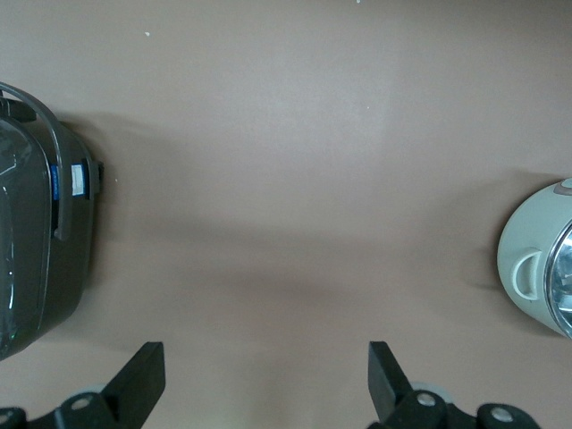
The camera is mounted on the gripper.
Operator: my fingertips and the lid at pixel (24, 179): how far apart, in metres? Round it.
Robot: about 0.43 metres
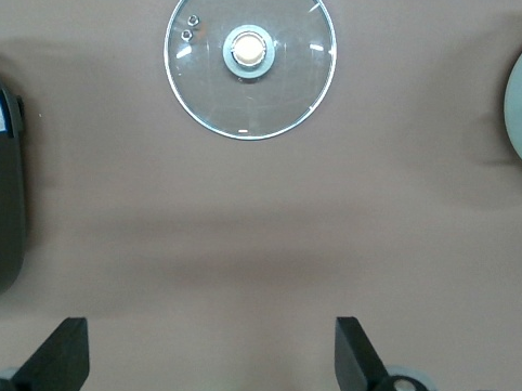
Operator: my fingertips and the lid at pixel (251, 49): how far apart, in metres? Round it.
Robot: about 0.45 metres
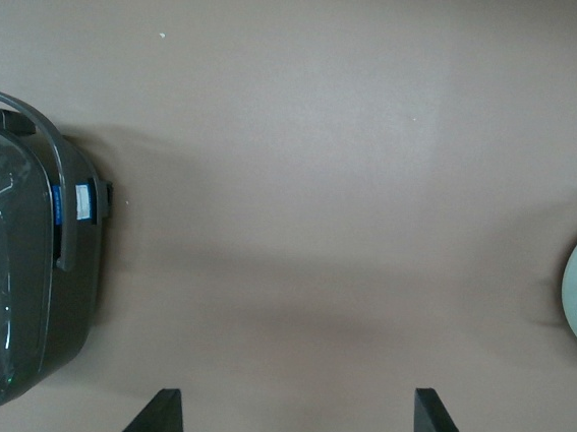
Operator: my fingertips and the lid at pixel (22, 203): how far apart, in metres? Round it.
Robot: about 0.43 metres
